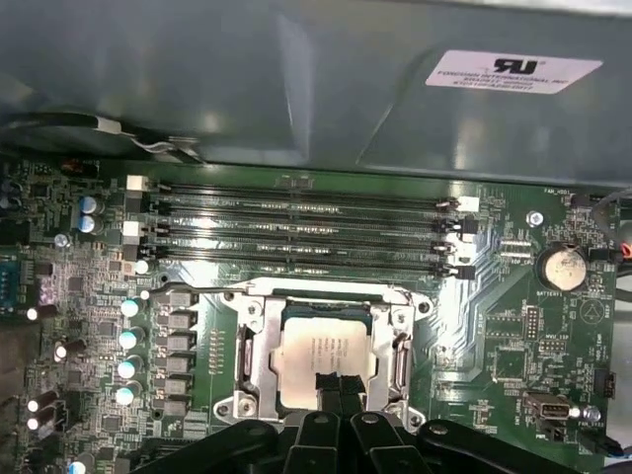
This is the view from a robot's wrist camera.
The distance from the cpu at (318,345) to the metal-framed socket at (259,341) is 2.8 centimeters.
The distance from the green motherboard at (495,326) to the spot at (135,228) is 17.8 centimeters.
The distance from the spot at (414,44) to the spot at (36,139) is 15.6 centimeters.
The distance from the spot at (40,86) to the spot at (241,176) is 9.0 centimeters.
